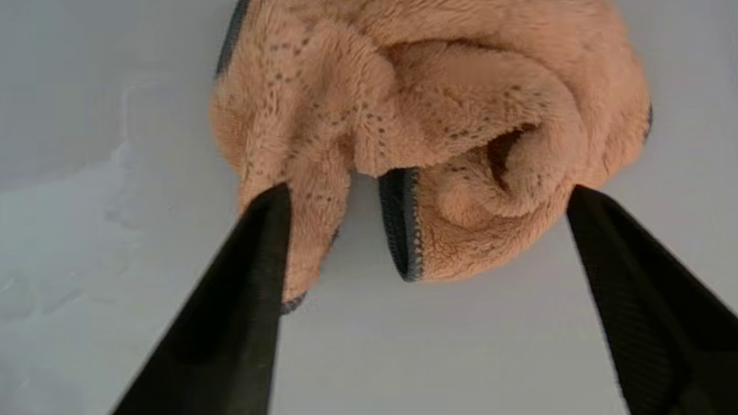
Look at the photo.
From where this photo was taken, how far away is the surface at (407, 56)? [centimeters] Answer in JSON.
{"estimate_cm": 16.9}
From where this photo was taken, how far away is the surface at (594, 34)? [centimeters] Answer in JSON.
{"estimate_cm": 17.2}
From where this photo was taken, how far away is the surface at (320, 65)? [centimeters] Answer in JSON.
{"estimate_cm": 16.0}
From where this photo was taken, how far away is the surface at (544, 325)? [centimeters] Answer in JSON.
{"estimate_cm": 22.5}
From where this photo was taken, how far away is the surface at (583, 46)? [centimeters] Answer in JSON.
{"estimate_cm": 17.1}
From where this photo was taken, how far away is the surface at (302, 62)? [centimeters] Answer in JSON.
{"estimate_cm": 15.8}
